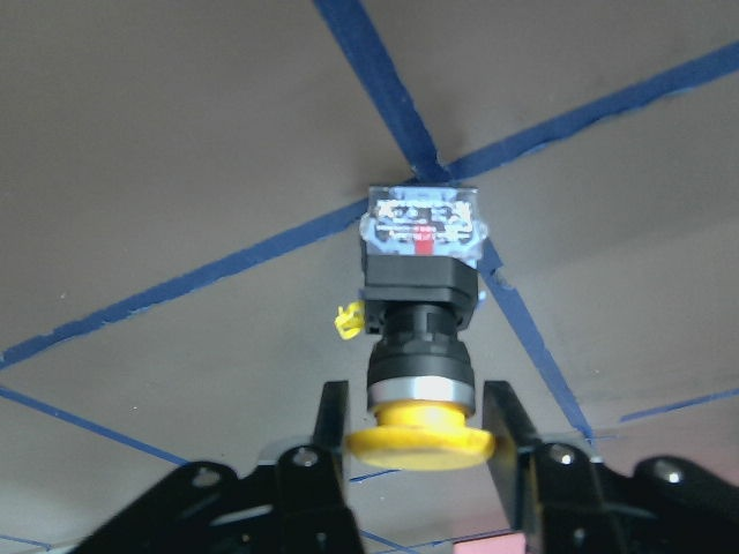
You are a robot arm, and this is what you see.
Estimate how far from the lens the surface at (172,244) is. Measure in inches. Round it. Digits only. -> 7
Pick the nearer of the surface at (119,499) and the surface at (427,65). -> surface at (427,65)
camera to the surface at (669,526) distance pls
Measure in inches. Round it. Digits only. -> 4
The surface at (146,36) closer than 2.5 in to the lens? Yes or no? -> No.
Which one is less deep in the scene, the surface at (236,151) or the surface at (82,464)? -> surface at (236,151)
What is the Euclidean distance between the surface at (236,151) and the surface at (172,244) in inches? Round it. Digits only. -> 2
